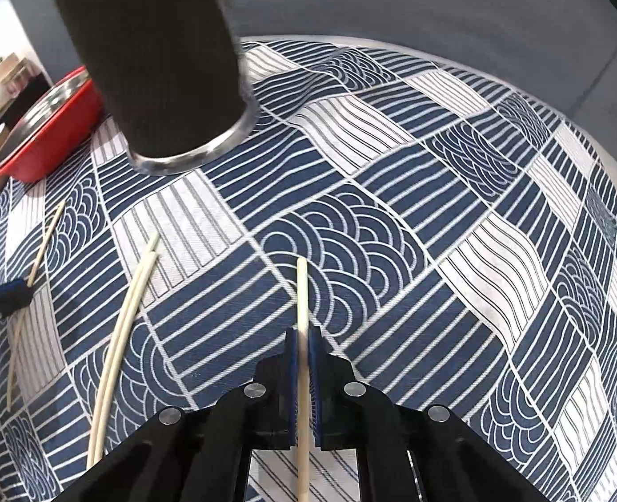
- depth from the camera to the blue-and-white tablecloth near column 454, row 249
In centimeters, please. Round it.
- 15 cm.
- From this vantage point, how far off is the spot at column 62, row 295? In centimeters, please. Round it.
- 13 cm.
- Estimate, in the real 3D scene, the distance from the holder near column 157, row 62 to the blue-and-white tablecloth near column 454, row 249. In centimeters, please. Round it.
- 20 cm.
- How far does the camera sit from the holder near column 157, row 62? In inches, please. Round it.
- 4 in.
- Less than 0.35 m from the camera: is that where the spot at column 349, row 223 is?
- Yes.
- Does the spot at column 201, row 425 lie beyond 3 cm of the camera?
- Yes.
